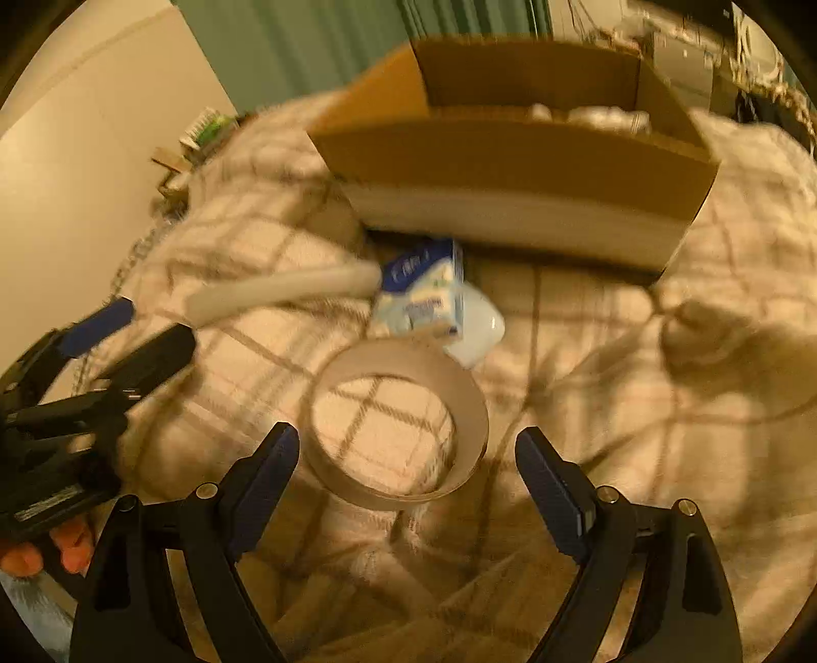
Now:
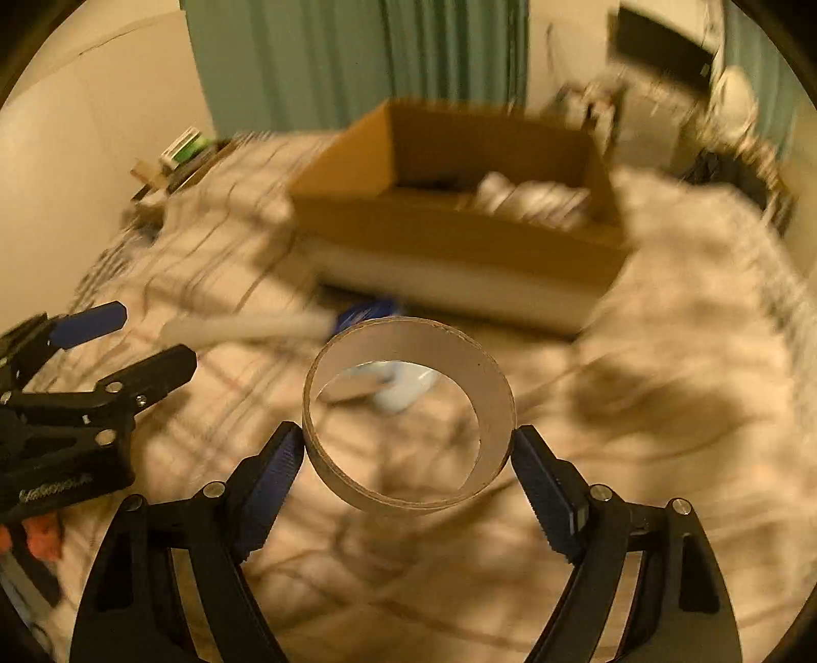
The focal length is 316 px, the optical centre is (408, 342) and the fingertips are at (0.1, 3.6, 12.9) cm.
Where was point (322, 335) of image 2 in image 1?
[367, 290]
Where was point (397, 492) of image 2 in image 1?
[455, 467]
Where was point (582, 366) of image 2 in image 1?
[667, 310]
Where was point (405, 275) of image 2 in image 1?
[458, 212]
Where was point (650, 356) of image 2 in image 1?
[740, 298]
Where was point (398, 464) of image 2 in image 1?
[464, 433]
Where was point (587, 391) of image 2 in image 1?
[679, 339]
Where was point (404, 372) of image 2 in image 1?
[471, 319]
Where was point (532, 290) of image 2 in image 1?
[612, 218]
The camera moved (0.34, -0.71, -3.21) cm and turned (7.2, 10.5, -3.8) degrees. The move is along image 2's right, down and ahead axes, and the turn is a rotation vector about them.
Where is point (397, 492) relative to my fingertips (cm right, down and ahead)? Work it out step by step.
In image 1: (455, 467)
Lens distortion: too large to triangulate
Depth by eye ~ 16.7 cm
Right of the camera ~ -0.7 cm
Down from the camera ~ 8.7 cm
From the fingertips = (right, down, depth) - fingertips = (-0.7, 8.7, 16.7) - (0.1, 3.6, 12.9) = (-0.8, 5.1, 3.8) cm
Between the fingers? no
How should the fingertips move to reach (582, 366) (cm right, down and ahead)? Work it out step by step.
In image 1: (667, 310)
Lens distortion: too large to triangulate
Depth by eye ~ 19.5 cm
Right of the camera ~ 12.1 cm
Down from the camera ~ 1.7 cm
From the fingertips = (right, down, depth) - fingertips = (12.1, 1.7, 19.5) - (0.1, 3.6, 12.9) = (12.0, -1.9, 6.6) cm
Between the fingers? no
